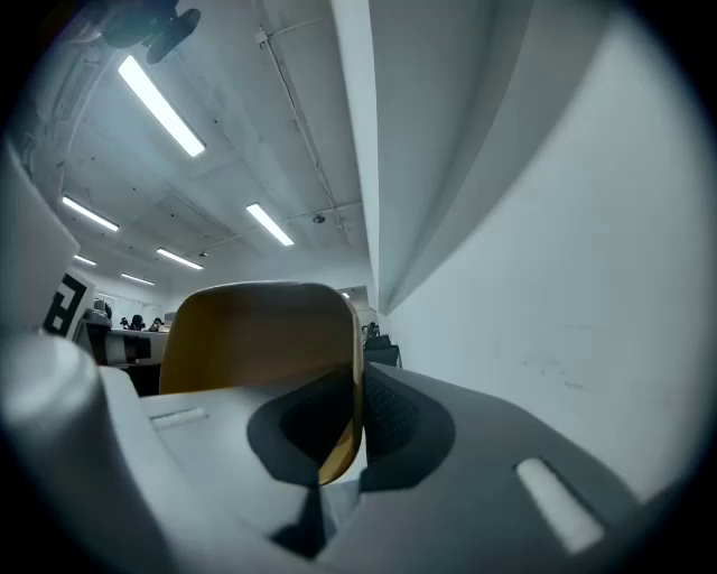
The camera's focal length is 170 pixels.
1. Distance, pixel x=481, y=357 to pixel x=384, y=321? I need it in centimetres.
Somewhere around 324cm.
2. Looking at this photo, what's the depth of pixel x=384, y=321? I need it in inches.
138in from the camera.
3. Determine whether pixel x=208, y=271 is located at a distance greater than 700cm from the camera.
No
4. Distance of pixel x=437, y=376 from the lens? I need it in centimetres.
It's 68cm away.
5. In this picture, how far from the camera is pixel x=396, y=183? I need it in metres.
I'd estimate 0.36m.
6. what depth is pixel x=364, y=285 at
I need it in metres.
It's about 4.04m away.
